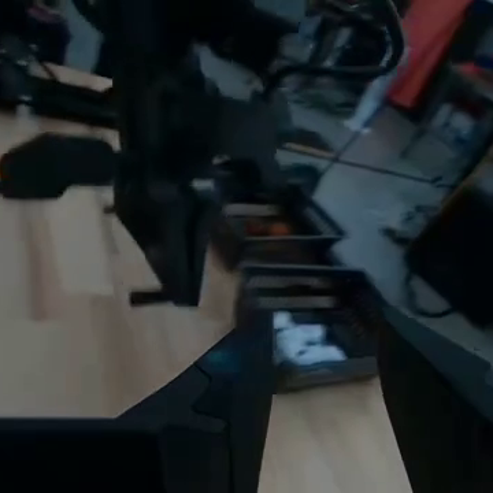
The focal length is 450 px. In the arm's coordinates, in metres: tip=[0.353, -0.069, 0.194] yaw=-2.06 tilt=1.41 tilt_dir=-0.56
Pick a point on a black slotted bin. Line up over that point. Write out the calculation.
Black slotted bin: at (329, 296)
Going straight down, the gripper lands: below the picture
Gap right in the picture ≈ 0.118 m
Gap up in the picture ≈ 0.284 m
Picture right, in the arm's axes = (cos(yaw), sin(yaw)) = (cos(-2.06), sin(-2.06)) = (-0.470, -0.883)
Picture up, in the arm's axes = (-sin(yaw), cos(yaw)) = (0.883, -0.470)
Move = gap right · picture right + gap up · picture up = 0.118 · (-0.470, -0.883) + 0.284 · (0.883, -0.470) = (0.195, -0.238) m
Goal = tip + move = (0.353, -0.069) + (0.195, -0.238) = (0.548, -0.307) m
Distance to move = √(0.195² + (-0.238)²) = 0.308 m
Lined up before the move (within 0.02 m)? 0.308 ≥ 0.02, so no
